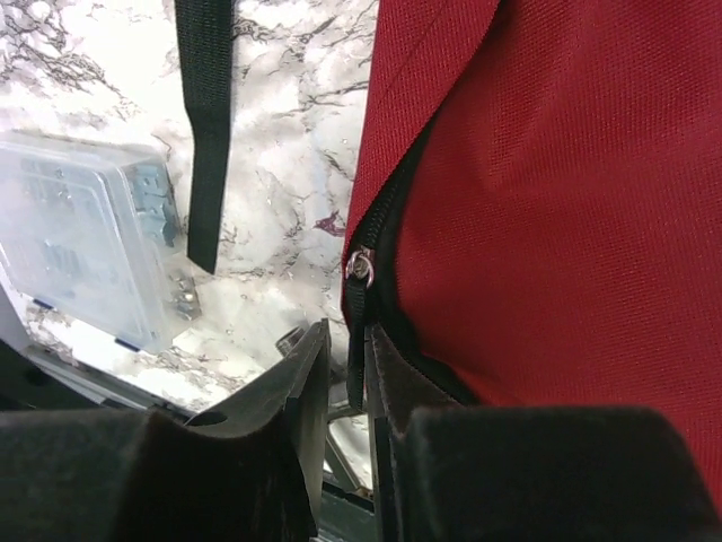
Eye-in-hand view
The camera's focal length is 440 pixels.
1. Give a pixel on a red bag, and its distance along the optical axis in m.
(542, 203), 0.137m
2. Which object, the surface at (156, 403) or the surface at (288, 117), has more distance to the camera?
the surface at (156, 403)
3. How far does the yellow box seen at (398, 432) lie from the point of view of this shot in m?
can't see any yellow box
